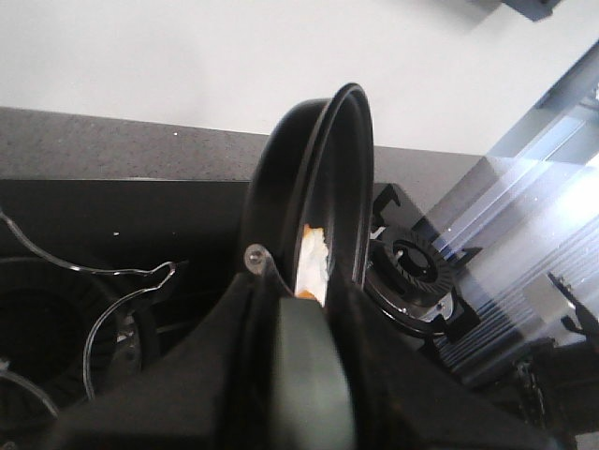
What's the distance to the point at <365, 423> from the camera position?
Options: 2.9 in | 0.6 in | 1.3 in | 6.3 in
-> 2.9 in
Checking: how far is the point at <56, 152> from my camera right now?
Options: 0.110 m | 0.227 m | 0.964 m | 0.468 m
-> 0.468 m
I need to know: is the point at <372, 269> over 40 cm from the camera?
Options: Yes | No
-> Yes
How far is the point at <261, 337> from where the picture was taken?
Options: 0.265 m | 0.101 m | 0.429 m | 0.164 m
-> 0.101 m
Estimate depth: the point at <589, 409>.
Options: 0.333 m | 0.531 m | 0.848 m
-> 0.333 m
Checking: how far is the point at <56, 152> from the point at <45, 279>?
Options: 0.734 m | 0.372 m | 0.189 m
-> 0.189 m
